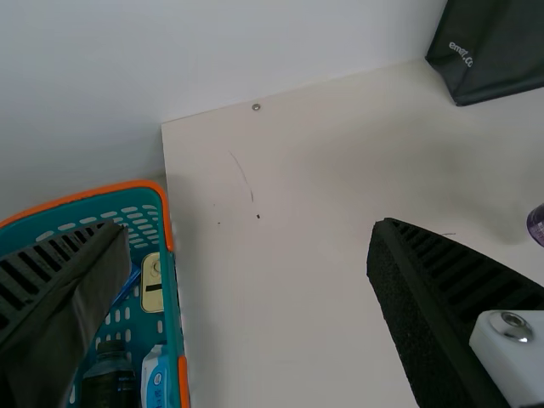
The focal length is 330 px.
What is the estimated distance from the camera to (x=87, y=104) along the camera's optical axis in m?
0.506

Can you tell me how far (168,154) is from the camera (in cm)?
55.1

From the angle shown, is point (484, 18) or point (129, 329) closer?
point (484, 18)

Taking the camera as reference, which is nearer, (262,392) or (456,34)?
(262,392)

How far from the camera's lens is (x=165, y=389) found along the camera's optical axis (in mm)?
455

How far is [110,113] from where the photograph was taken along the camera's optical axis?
1.744 feet

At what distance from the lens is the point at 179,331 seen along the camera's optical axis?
39.1 cm

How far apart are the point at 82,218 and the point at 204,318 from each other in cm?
25.4

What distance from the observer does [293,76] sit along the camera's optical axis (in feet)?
1.852

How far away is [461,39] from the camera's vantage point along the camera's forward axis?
50.1 cm

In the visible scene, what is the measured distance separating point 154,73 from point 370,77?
14.25 inches

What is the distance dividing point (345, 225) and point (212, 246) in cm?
18.9

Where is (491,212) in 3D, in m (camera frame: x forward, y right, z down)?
(0.449, 0.300, 0.018)

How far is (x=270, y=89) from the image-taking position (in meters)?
0.575

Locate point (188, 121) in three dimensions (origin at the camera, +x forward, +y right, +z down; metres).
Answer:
(0.577, -0.146, -0.134)

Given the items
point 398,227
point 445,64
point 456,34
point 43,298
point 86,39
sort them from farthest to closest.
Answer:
point 445,64, point 456,34, point 86,39, point 398,227, point 43,298

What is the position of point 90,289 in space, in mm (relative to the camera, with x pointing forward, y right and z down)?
(88, -49, 24)

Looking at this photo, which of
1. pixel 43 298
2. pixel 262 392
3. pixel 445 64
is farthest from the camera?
pixel 445 64

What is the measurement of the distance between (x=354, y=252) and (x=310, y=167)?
14.7cm

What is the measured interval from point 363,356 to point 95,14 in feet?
1.716

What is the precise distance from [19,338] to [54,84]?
1.682 ft

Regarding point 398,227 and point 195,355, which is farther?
point 195,355

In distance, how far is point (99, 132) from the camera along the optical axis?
0.557 meters
